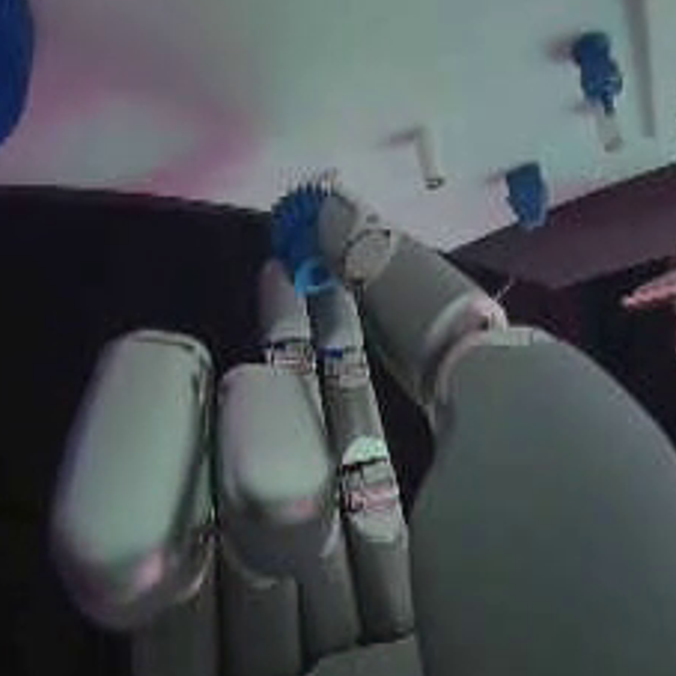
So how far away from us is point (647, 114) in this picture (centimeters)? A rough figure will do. 13 centimeters from the camera.
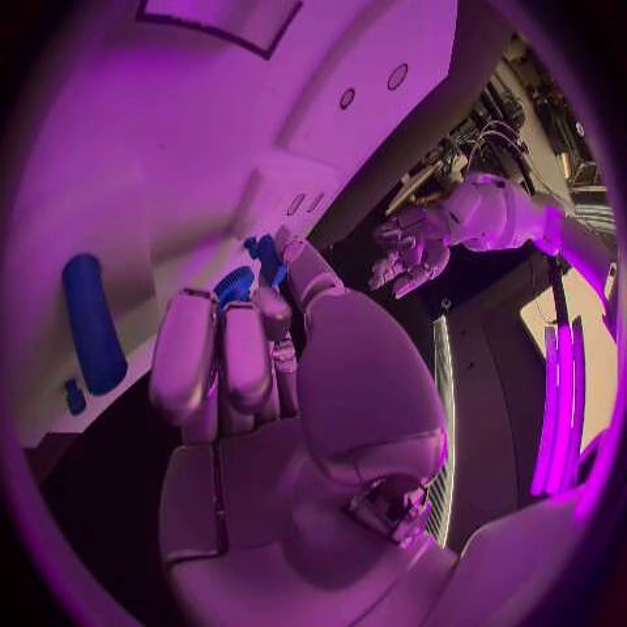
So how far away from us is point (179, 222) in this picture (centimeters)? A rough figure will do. 7 centimeters from the camera.
